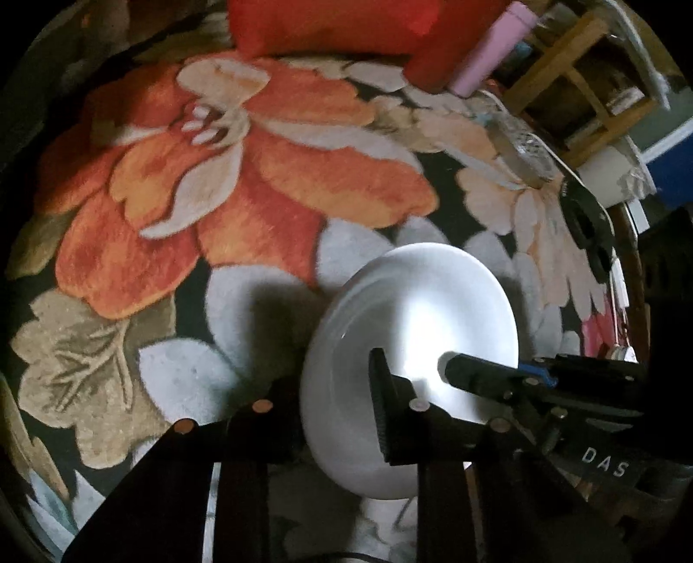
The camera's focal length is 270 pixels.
the rug seen at [173, 225] or point [539, 341] farther away: point [539, 341]
point [279, 177] camera depth (centimetres): 17.4
closer to camera (point [267, 111] vs point [244, 390]): point [244, 390]
